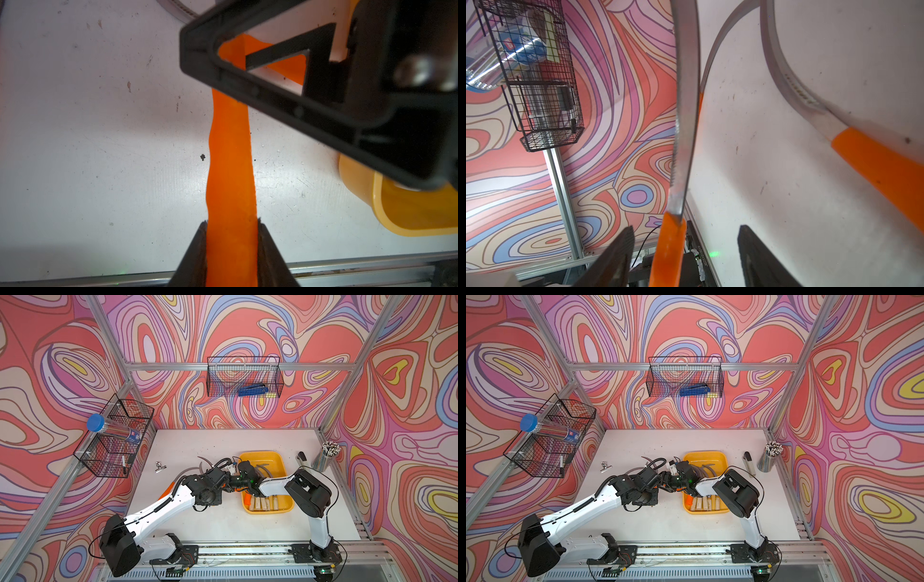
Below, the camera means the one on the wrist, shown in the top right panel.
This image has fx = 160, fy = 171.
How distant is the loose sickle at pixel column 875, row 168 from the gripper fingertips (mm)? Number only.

105

